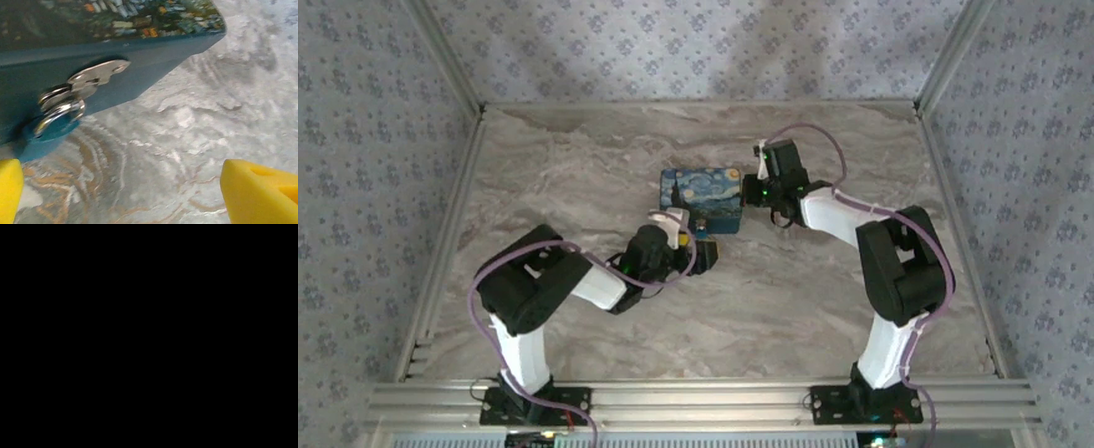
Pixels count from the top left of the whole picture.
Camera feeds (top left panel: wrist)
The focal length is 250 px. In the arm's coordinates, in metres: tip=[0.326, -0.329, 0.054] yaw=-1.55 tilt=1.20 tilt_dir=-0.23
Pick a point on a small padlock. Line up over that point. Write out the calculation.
Small padlock: pixel (55, 121)
Where the gripper would land: (79, 194)
Offset right in the picture ≈ -0.029 m
Offset up in the picture ≈ 0.014 m
Picture right, in the arm's axes = (cos(yaw), sin(yaw)) = (cos(-1.55), sin(-1.55)) = (0.021, -1.000)
Picture up, in the arm's axes = (-sin(yaw), cos(yaw)) = (1.000, 0.021)
Move = offset right × picture right + offset up × picture up = -0.029 × (0.021, -1.000) + 0.014 × (1.000, 0.021) = (0.013, 0.029) m
New position = tip + move = (0.326, -0.329) + (0.013, 0.029) = (0.339, -0.300) m
Length of the move = √(0.013² + 0.029²) = 0.032 m
Lined up before moving (within 0.02 m)? 0.032 ≥ 0.02, so no
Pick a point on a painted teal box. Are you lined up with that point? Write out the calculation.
Painted teal box: pixel (120, 5)
Where the gripper would land: (79, 194)
Offset right in the picture ≈ -0.026 m, ignoring height (the point only appears right of the landing spot because of the viewpoint)
Offset up in the picture ≈ 0.039 m
Picture right, in the arm's axes = (cos(yaw), sin(yaw)) = (cos(-1.55), sin(-1.55)) = (0.021, -1.000)
Picture up, in the arm's axes = (-sin(yaw), cos(yaw)) = (1.000, 0.021)
Move = offset right × picture right + offset up × picture up = -0.026 × (0.021, -1.000) + 0.039 × (1.000, 0.021) = (0.038, 0.027) m
New position = tip + move = (0.326, -0.329) + (0.038, 0.027) = (0.364, -0.302) m
Length of the move = √(0.038² + 0.027²) = 0.047 m
Lined up (within 0.02 m)? 0.047 ≥ 0.02, so no
